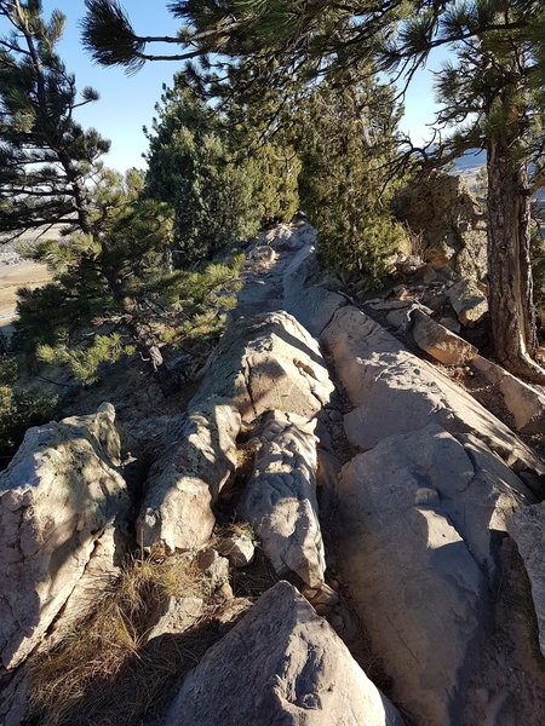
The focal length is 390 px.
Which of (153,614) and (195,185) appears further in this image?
(195,185)

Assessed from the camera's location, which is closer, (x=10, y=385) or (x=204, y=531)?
(x=204, y=531)

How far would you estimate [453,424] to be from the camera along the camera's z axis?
491 cm

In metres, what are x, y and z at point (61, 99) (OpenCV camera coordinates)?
(-3.65, -4.55, 6.81)

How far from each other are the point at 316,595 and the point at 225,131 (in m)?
6.99

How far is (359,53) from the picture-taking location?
4590mm

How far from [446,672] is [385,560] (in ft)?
2.80

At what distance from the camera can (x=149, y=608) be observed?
10.1 ft

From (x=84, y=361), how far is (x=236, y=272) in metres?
3.71

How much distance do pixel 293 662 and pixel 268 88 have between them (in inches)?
253

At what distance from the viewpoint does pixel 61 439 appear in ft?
11.4

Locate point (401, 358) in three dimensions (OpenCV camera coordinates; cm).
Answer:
(211, -7, 645)

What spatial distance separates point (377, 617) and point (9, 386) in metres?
9.39

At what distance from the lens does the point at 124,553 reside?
3.41m

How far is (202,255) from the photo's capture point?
55.5ft

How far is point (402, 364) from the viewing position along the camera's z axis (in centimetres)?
626

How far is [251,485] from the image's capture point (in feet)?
13.3

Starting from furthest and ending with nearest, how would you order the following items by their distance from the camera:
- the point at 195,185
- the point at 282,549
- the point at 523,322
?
1. the point at 195,185
2. the point at 523,322
3. the point at 282,549

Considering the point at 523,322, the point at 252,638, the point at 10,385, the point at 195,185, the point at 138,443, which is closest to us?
the point at 252,638

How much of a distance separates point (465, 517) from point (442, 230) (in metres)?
8.28

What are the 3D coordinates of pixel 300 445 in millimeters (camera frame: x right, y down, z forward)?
(329, 958, 4551)

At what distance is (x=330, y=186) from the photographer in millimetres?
8133

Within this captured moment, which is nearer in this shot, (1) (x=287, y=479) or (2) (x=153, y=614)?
(2) (x=153, y=614)
